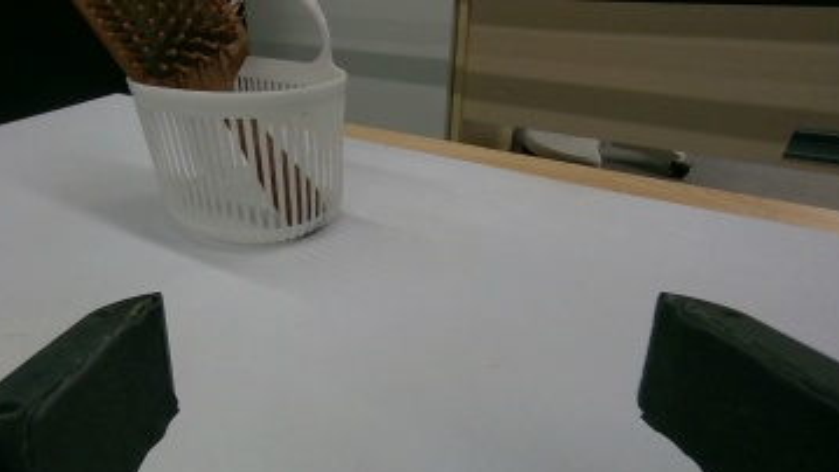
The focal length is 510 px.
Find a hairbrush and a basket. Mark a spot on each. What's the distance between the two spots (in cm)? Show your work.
Hairbrush: pixel (169, 38), depth ~ 29.3 cm
Basket: pixel (244, 153), depth ~ 28.8 cm
Gap across the image ~ 8.1 cm
Depth gap = 29.3 - 28.8 = 0.5 cm
Straight-line distance = sqrt(gap across the image**2 + depth gap**2) = sqrt(8.1**2 + 0.5**2) = 8.1 cm
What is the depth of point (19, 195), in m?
0.400
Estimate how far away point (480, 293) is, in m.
0.276
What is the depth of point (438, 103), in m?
1.475
